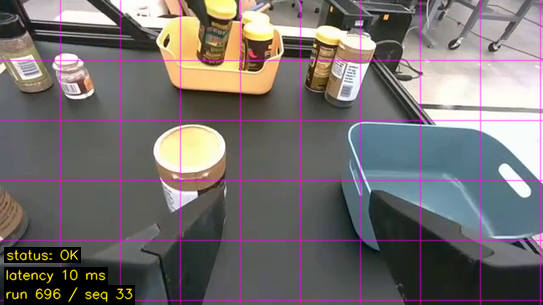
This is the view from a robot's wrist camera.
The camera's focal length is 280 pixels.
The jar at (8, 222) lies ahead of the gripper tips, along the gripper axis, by 11.6 cm.
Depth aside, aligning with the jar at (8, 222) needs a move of 25.3 cm to the left and 9.1 cm down.
